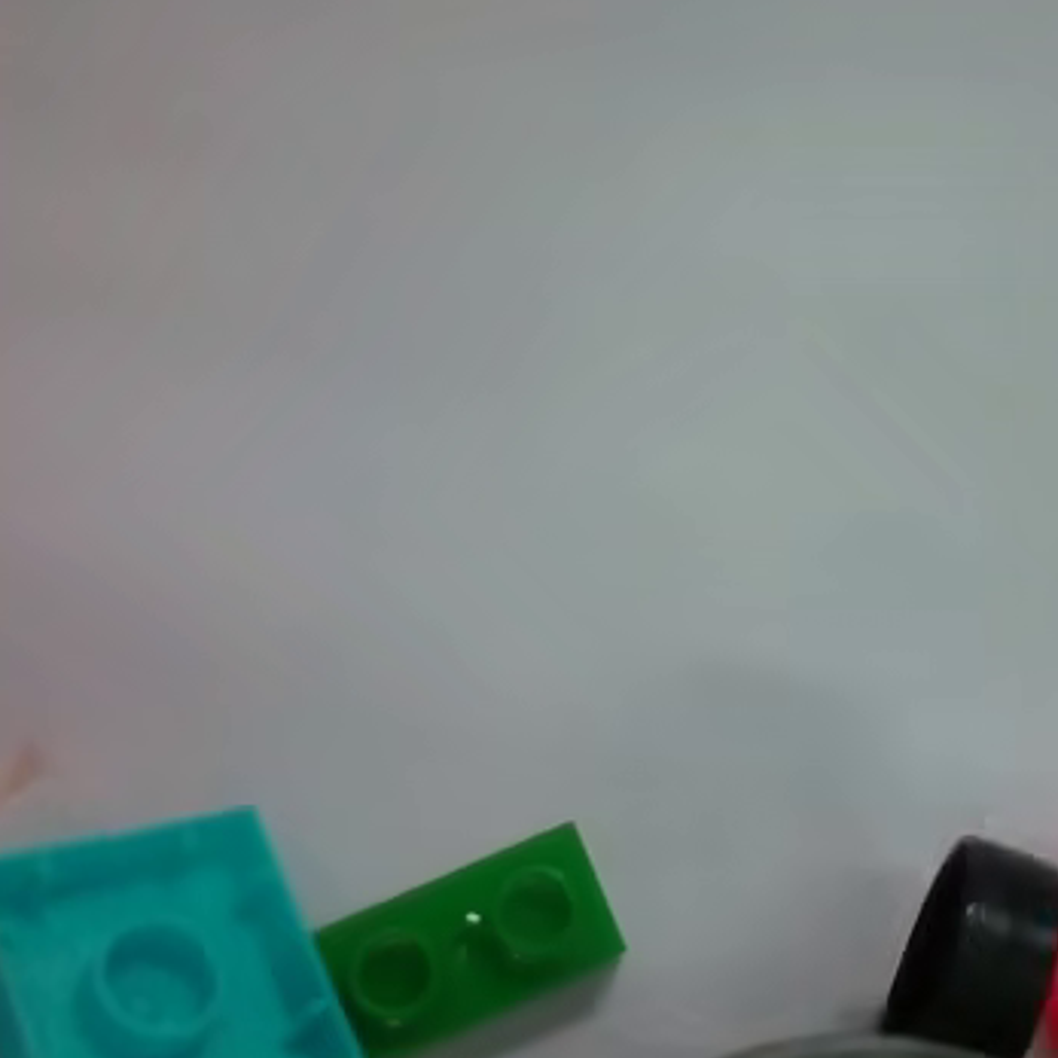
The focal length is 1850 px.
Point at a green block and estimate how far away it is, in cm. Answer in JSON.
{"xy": [507, 928], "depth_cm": 20.1}
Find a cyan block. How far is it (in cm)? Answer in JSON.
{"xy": [150, 983], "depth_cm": 19.0}
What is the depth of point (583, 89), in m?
0.250
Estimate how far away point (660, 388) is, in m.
0.237
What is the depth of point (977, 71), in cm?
26.1
